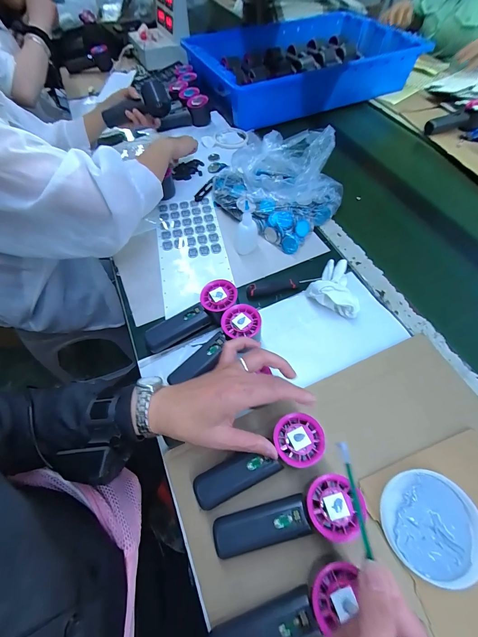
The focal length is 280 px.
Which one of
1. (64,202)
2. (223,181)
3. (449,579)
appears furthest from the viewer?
(223,181)

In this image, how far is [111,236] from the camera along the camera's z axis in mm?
479

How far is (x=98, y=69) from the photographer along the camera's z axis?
1009mm

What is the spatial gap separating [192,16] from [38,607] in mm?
2230

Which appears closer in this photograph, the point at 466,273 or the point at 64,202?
the point at 64,202

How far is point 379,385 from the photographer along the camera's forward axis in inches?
15.75

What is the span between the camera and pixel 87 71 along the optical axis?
1.030 metres

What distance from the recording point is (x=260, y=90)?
705mm

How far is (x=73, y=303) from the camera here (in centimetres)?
66.5

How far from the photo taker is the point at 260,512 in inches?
11.92

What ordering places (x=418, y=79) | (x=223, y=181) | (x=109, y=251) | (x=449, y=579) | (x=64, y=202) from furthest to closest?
1. (x=418, y=79)
2. (x=223, y=181)
3. (x=109, y=251)
4. (x=64, y=202)
5. (x=449, y=579)

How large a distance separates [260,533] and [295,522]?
3.8cm

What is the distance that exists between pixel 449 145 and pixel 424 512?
85.4cm

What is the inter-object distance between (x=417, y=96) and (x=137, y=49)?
99.8cm

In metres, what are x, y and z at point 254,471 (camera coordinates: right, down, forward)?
(0.018, 0.172, 0.319)

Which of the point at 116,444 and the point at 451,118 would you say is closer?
the point at 116,444

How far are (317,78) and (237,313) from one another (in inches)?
28.60

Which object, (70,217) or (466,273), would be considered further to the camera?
(466,273)

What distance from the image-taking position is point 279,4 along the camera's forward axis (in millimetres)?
1080

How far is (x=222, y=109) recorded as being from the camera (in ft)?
2.841

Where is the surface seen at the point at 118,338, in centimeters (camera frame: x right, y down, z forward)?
(-38.0, 6.3, 89.1)

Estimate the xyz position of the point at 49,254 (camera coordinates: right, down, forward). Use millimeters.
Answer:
(-341, -115, 509)

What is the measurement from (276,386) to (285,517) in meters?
0.139
